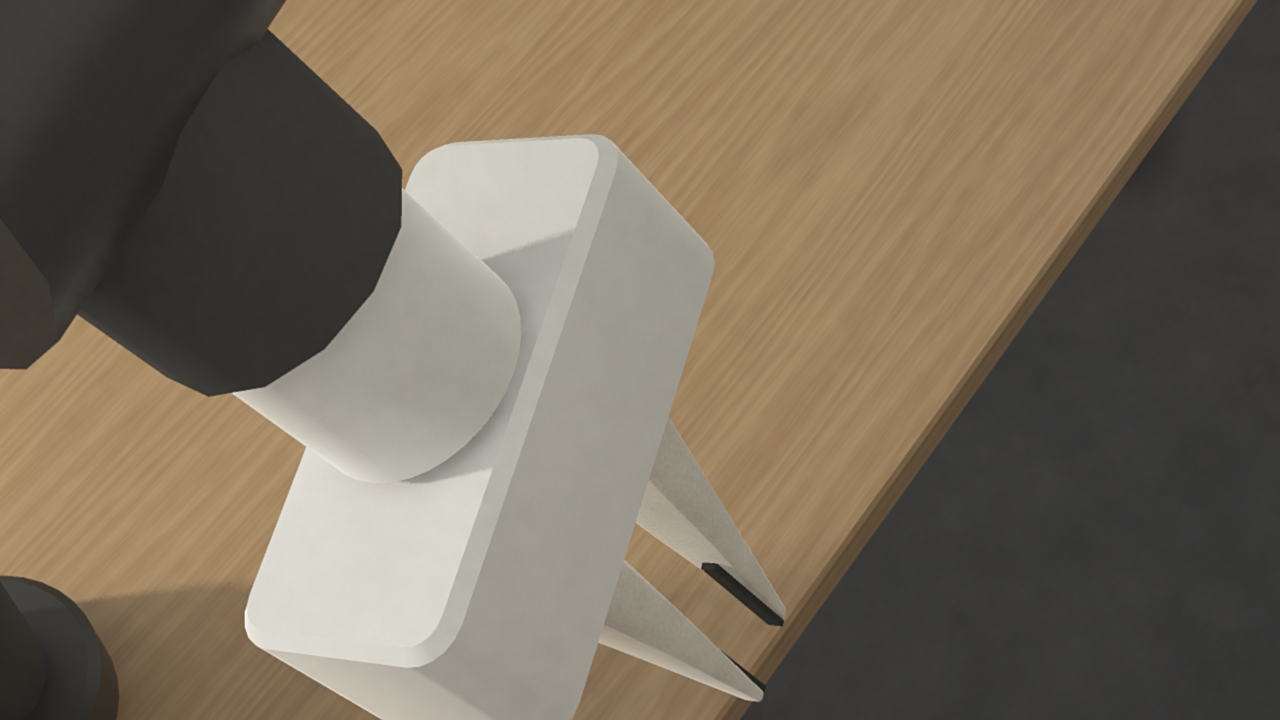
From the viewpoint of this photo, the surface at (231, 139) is 313 millimetres away.
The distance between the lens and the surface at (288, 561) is 387 millimetres.
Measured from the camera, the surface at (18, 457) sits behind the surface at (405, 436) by 528 millimetres.
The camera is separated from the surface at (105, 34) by 282 millimetres.
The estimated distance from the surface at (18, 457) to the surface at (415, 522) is 567 millimetres.
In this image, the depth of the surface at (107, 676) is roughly 810 millimetres.
